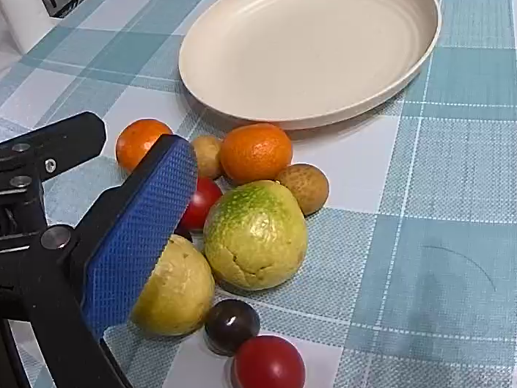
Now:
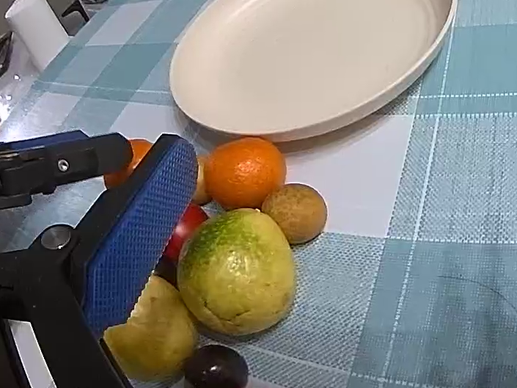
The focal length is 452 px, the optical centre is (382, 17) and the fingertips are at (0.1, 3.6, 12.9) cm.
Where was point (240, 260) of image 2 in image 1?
[268, 220]
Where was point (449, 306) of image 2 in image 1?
[431, 270]
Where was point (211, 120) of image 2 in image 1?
[221, 106]
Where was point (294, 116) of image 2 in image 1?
[296, 109]
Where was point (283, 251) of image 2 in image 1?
[299, 216]
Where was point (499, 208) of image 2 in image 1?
[472, 194]
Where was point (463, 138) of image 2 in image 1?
[441, 137]
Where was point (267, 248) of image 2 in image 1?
[289, 212]
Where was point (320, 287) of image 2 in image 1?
[321, 252]
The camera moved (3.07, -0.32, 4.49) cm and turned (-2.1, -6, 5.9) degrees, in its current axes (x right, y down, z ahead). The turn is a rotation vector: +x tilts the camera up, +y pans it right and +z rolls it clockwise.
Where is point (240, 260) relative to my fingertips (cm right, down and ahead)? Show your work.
In image 1: (268, 220)
Lens distortion: too large to triangulate
Depth by eye ≈ 14.7 cm
Right of the camera ≈ -5.4 cm
Down from the camera ≈ 9.2 cm
Offset = (right, down, depth) − fingertips = (-5.4, 9.2, 14.7) − (0.1, 3.6, 12.9) = (-5.5, 5.6, 1.8) cm
Between the fingers? no
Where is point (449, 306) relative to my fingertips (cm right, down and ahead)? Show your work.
In image 1: (431, 270)
Lens distortion: too large to triangulate
Depth by eye ≈ 15.3 cm
Right of the camera ≈ 2.7 cm
Down from the camera ≈ 11.6 cm
Offset = (right, down, depth) − fingertips = (2.7, 11.6, 15.3) − (0.1, 3.6, 12.9) = (2.6, 8.0, 2.4) cm
Between the fingers? no
